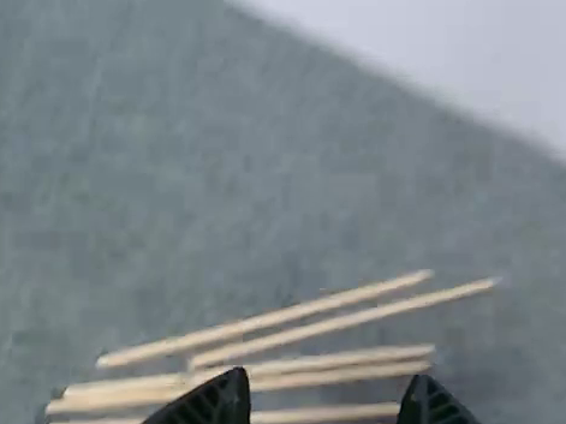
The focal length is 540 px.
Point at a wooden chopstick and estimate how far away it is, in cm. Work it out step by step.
Position in the image: (234, 329)
Edges: (98, 364), (429, 276)
Size in the image = √((429 - 98)² + (364 - 276)²) = 342 px
Actual size ≈ 18.8 cm
Distance from the camera = focal length × actual size / size in the image = 540 × 18.8 / 342 = 29.7 cm
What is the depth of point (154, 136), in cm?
32.1
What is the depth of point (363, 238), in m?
0.319
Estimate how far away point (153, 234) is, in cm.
29.6
